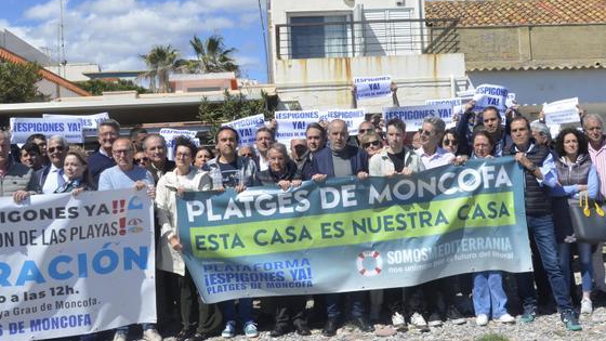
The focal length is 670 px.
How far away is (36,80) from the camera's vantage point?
17.3 meters

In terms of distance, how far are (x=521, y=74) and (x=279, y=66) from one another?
721 cm

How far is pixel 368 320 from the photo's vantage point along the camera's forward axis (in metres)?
6.35

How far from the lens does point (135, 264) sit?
6239 millimetres

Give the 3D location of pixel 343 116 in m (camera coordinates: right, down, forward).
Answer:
(0.59, -0.79, 9.70)

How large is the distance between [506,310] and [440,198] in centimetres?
122

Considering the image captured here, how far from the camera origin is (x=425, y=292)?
6418 millimetres

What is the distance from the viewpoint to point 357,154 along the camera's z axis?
6.53 meters

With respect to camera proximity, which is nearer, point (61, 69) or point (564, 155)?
point (564, 155)

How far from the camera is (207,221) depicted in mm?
6208

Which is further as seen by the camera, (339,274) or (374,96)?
(374,96)

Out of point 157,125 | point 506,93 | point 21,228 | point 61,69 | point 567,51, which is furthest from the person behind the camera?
point 61,69

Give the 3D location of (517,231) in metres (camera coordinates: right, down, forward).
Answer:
(2.03, 0.57, 6.23)

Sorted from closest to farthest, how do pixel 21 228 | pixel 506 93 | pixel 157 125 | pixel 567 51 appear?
pixel 21 228 < pixel 506 93 < pixel 157 125 < pixel 567 51

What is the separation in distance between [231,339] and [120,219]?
4.86 feet

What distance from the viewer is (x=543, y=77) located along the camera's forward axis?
17926mm

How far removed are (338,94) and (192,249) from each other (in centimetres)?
905

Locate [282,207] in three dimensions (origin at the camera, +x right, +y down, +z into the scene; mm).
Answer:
(-183, 340, 6247)

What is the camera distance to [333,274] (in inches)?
246

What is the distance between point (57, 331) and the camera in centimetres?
604

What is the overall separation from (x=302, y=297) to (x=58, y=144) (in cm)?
282

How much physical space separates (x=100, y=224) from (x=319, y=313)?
2.20 metres
